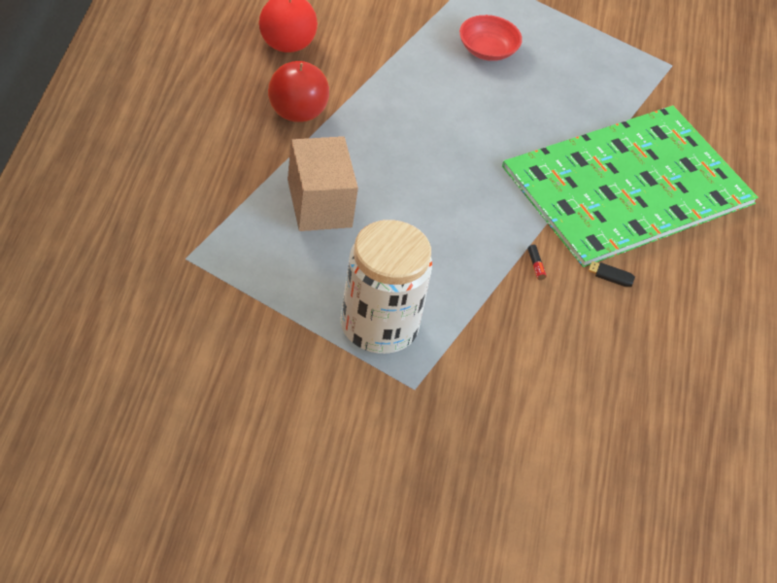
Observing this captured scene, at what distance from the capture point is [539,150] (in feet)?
5.702

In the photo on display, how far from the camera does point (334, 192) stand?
5.207 feet

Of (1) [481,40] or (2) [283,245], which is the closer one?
(2) [283,245]

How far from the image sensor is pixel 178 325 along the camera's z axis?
152.1 centimetres

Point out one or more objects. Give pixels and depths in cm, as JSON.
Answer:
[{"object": "plug", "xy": [612, 274], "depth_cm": 162.5}, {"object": "box", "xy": [321, 184], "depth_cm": 158.5}]

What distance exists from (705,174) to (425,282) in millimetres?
456

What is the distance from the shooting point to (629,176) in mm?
1727

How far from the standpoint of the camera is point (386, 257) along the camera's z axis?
144.7 centimetres

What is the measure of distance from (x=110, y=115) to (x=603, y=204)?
57.6 cm

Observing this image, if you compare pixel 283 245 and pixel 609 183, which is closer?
pixel 283 245

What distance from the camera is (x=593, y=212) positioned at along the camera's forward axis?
168.2 centimetres

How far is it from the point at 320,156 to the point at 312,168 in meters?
0.021

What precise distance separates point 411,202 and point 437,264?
9.5cm

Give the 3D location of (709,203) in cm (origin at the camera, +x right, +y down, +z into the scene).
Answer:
(37.1, -10.2, 171.3)

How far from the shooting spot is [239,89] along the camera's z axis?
1.760 m

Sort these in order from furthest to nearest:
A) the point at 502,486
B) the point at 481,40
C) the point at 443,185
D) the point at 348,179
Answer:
the point at 481,40 > the point at 443,185 > the point at 348,179 > the point at 502,486

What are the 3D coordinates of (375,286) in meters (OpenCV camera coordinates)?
(-0.013, -0.005, 1.446)

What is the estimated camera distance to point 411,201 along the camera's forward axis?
167.4 centimetres
